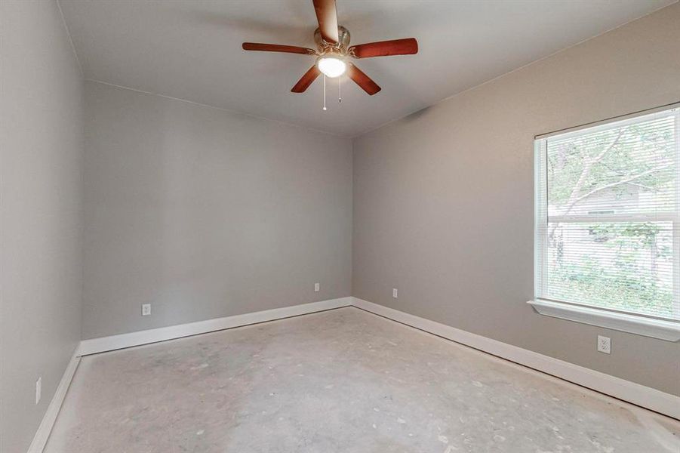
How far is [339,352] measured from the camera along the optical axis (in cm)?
288

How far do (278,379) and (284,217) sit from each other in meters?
2.21

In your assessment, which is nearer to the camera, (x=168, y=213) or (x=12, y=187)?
(x=12, y=187)

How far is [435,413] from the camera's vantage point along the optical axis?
6.30 ft

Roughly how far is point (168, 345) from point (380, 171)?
3.37 meters

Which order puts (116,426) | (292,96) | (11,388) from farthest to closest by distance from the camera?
1. (292,96)
2. (116,426)
3. (11,388)

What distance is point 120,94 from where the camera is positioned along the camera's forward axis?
3.00 metres

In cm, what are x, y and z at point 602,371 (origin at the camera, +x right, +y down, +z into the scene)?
(197, 109, 217)

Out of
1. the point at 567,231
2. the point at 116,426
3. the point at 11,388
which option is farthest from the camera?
the point at 567,231

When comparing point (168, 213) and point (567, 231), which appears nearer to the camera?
point (567, 231)

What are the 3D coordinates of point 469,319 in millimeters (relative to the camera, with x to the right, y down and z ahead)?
(1371, 985, 3055)

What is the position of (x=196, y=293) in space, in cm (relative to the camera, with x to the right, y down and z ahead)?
(-168, 78, 338)

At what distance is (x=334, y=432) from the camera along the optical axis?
1748mm

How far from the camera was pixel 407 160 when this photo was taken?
12.5 feet

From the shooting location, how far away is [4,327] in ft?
3.87

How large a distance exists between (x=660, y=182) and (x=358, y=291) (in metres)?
3.49

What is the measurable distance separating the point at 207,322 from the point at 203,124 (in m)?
2.37

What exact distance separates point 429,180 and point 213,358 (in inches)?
119

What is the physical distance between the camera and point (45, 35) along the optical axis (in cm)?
170

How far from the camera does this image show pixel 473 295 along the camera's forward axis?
3.03 m

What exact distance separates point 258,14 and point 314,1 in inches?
27.2

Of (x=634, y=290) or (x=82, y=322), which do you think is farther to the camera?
(x=82, y=322)

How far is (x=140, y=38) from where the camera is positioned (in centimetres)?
225
